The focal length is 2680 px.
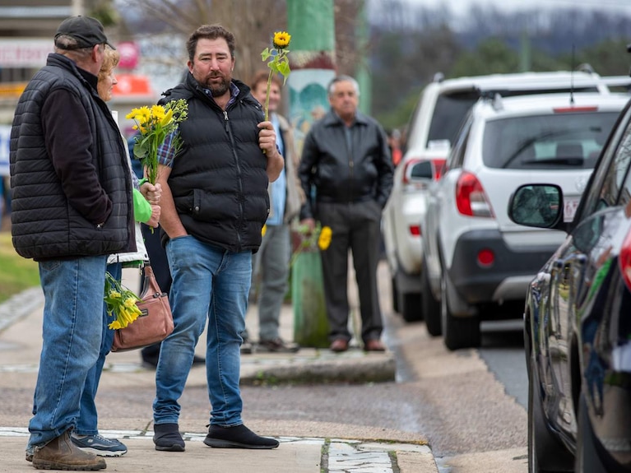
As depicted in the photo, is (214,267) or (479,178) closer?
(214,267)

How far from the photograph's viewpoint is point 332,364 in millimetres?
17893

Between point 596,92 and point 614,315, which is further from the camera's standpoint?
point 596,92

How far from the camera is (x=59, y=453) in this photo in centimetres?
1015

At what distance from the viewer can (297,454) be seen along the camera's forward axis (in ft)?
37.3

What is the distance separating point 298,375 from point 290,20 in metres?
3.35

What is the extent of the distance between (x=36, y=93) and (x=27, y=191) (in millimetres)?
361

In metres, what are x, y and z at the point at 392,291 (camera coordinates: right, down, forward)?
(0.86, 0.62, 30.04)

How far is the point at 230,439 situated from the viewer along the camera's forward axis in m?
11.6

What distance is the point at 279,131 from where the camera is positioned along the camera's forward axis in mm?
18875

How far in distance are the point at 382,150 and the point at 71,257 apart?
8.88m

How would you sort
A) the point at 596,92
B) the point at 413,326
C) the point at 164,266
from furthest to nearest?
the point at 413,326, the point at 596,92, the point at 164,266

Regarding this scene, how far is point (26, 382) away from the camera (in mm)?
17284

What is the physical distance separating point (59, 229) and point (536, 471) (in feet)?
6.52

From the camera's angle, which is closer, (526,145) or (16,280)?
(526,145)

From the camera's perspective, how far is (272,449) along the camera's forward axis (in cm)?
1165

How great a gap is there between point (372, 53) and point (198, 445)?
34134 mm

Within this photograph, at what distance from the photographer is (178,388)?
11.4 metres

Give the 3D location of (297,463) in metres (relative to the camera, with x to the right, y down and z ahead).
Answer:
(-0.07, 0.92, 10.89)

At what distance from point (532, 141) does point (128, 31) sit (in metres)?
30.6

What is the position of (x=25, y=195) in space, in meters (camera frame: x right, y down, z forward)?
(-1.06, -0.15, 9.81)

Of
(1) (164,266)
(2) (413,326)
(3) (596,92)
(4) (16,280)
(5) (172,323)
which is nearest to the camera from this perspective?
(5) (172,323)

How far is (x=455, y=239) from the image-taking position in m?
18.2
